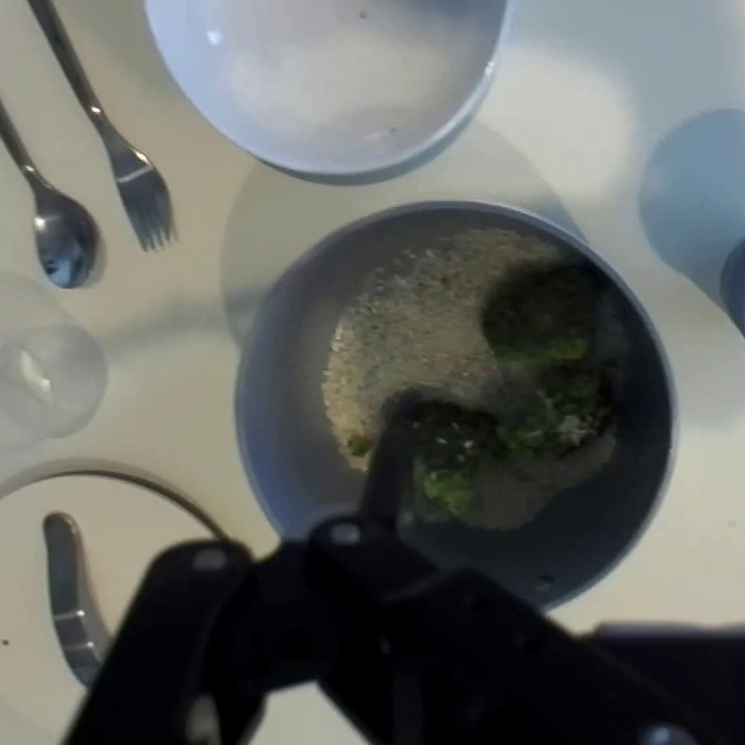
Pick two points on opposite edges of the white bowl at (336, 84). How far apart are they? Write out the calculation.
True size: about 15.2 cm
Opposite edges: (181, 87), (487, 87)
Apparent size = 487 - 181 = 306 px
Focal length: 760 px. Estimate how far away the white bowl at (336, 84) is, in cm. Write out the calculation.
Distance = focal length * true size / apparent size = 760 * 15.2 / 306 = 37.8 cm
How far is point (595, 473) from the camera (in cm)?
41.6
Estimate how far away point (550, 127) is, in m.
0.419
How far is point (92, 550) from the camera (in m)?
0.489
